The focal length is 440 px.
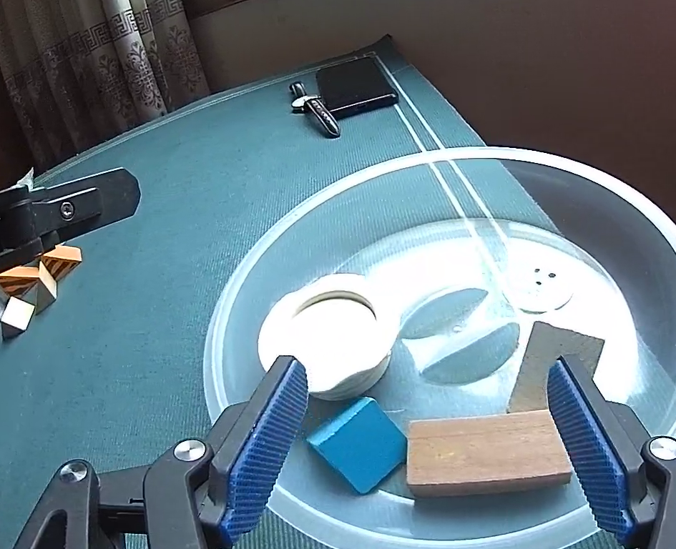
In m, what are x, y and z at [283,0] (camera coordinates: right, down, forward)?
(-0.110, -0.441, 0.621)

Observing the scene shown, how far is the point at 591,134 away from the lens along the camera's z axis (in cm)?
48.7

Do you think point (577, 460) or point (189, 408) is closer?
point (577, 460)

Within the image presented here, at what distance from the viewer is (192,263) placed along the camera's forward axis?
12.26 inches

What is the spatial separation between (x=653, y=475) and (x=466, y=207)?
22.3cm

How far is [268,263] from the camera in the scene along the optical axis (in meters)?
0.24

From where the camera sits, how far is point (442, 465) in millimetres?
144

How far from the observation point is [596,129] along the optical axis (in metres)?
0.48

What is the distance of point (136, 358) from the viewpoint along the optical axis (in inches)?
10.14

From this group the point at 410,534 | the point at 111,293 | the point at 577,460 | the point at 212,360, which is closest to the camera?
the point at 577,460

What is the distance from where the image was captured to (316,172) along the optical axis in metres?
0.35

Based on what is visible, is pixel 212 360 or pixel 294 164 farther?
pixel 294 164

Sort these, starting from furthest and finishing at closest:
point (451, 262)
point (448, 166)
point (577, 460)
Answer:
point (448, 166)
point (451, 262)
point (577, 460)

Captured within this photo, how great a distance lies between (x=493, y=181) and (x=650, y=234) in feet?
0.37

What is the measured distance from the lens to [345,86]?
18.14 inches

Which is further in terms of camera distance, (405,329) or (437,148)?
(437,148)

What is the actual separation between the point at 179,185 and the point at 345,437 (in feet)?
1.11

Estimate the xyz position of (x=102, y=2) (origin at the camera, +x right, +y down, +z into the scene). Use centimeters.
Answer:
(-52.2, -53.0, 68.9)

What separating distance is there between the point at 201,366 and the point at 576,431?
0.657ft

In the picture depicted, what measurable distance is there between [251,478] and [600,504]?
7.0cm

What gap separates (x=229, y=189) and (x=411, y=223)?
7.20 inches

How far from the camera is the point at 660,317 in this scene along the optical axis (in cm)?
15.7

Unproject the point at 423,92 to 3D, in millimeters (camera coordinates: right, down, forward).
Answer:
(82, -187, 419)
